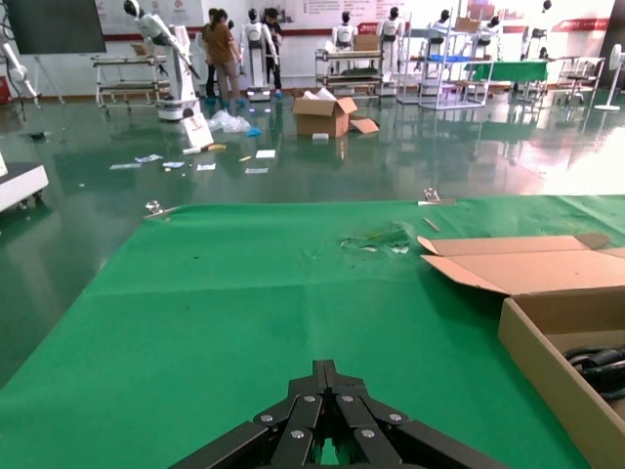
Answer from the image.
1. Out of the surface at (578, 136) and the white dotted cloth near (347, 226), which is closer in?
Not in the image
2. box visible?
Yep
